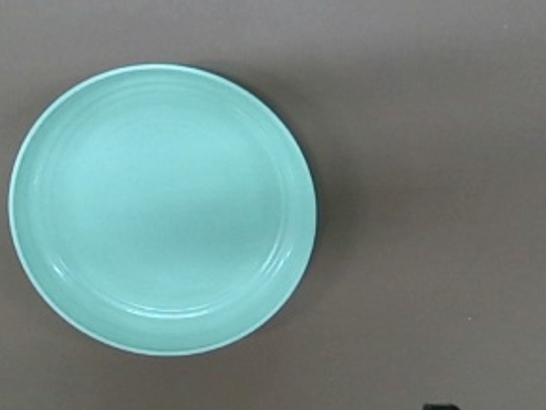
How much distance separates the camera from the spot at pixel (78, 380) in m?
=> approximately 0.535 m
between the spot at pixel (68, 95) and the spot at pixel (93, 369) which is further from camera
=> the spot at pixel (93, 369)
Give me the depth of the spot at pixel (212, 288). (in m)
=> approximately 0.506 m
what is distance of the spot at pixel (509, 193) to the camera
(in m)
=> approximately 0.496 m
i need the depth for the spot at pixel (59, 235)
(in m)
=> approximately 0.489 m
If you stretched a string from the spot at pixel (68, 95) straight to the spot at pixel (59, 235), how long would it be in m?
=> approximately 0.101 m
I want to know how far the spot at pixel (509, 193) is from the spot at pixel (78, 380). (in m)
=> approximately 0.330 m
